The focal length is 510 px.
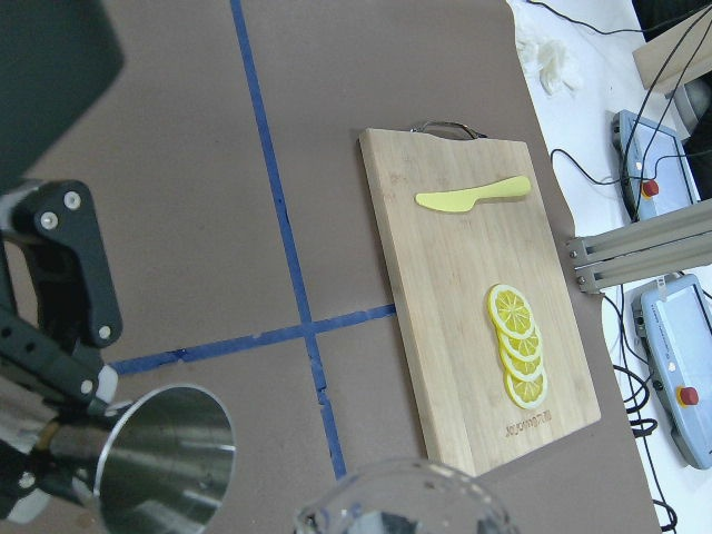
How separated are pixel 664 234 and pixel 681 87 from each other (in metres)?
1.033

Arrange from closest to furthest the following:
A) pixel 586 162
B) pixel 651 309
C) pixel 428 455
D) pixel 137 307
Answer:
1. pixel 137 307
2. pixel 428 455
3. pixel 651 309
4. pixel 586 162

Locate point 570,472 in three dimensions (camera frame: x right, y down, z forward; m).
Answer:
(0.225, 0.219, 0.542)

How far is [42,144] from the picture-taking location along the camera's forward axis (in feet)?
0.433

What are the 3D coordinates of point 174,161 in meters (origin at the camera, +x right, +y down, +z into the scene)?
(-0.139, -0.078, 0.390)

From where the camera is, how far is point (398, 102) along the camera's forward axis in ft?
1.772

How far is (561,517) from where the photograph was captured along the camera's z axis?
0.519 meters

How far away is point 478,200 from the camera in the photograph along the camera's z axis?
54.3 cm

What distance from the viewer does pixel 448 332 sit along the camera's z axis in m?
0.475

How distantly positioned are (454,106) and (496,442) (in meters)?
0.363

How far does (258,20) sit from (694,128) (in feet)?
4.117

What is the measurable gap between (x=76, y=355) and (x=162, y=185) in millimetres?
233

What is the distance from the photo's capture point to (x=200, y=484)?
0.176m

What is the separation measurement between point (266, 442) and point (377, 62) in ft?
1.270

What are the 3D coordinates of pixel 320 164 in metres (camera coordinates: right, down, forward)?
(-0.033, -0.092, 0.465)

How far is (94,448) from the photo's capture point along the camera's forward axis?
0.152 m

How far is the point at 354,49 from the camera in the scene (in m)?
0.524

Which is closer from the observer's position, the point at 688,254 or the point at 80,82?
the point at 80,82

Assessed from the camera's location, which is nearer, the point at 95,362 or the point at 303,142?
the point at 95,362

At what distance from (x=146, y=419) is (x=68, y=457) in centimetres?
2.5

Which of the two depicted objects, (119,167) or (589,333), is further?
(589,333)

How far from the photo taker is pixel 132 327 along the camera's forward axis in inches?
13.61

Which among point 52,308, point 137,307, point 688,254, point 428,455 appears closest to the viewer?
point 52,308
